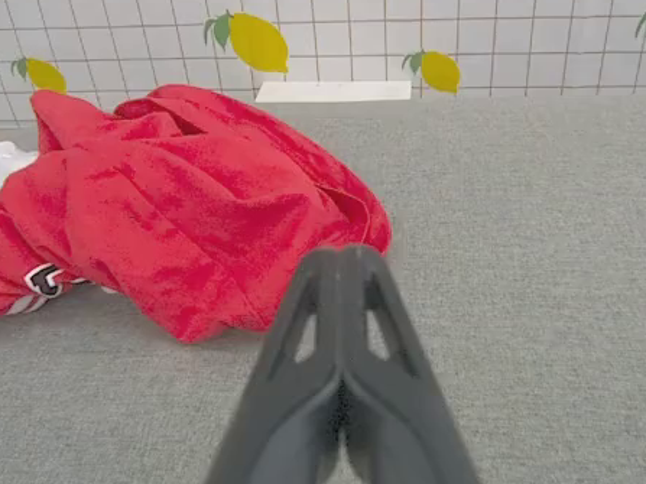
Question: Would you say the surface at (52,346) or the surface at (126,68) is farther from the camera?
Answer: The surface at (126,68).

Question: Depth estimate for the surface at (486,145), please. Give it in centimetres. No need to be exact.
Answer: 43 centimetres.

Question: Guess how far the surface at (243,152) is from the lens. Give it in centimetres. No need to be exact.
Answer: 32 centimetres.

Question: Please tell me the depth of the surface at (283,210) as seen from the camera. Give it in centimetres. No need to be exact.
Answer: 30 centimetres.

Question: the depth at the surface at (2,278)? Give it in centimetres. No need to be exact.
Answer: 31 centimetres.

